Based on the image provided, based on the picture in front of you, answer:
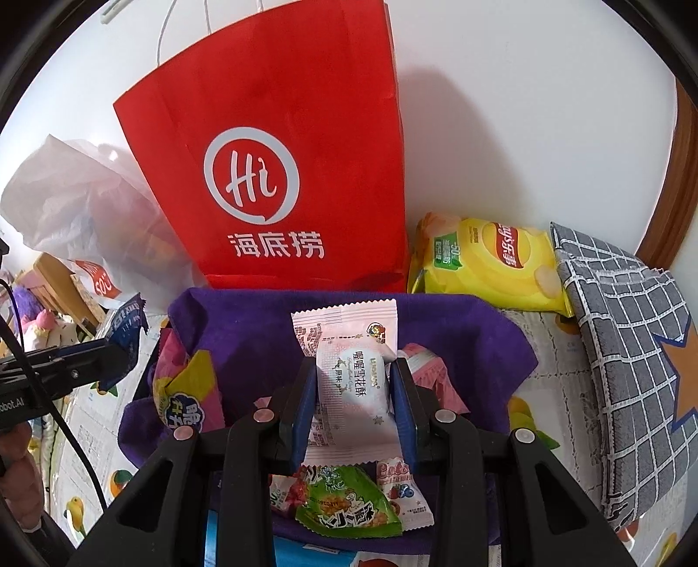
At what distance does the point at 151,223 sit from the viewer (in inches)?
9.62

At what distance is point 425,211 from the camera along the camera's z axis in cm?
30.9

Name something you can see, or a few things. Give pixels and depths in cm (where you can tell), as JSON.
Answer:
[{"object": "green packet", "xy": [349, 514], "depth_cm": 12.1}, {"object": "pale pink nougat packet", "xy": [349, 371], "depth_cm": 10.7}, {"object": "small strawberry-printed sachet", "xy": [404, 493], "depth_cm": 14.0}, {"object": "red paper bag", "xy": [279, 165], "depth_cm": 16.4}, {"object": "folded grey checked cloth", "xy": [629, 349]}]

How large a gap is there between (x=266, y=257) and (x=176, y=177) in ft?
0.374

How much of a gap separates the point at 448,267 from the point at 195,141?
0.795 ft

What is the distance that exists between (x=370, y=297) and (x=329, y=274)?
4.2 centimetres

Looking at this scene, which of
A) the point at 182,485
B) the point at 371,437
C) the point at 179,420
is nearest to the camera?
the point at 182,485

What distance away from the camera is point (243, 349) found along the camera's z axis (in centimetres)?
25.9

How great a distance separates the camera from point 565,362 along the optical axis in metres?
0.199

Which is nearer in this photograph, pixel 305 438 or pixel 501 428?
pixel 305 438

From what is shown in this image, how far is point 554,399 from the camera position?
0.588 feet

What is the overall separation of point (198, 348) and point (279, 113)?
254 millimetres

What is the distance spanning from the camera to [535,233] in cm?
26.0

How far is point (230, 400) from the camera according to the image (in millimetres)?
222

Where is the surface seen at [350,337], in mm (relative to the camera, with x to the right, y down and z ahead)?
(-2, 18, 119)

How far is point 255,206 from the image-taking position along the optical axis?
0.636ft

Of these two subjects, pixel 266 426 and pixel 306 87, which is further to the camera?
pixel 306 87

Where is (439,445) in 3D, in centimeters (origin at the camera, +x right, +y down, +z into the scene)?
(2.6, 4.5, 6.9)
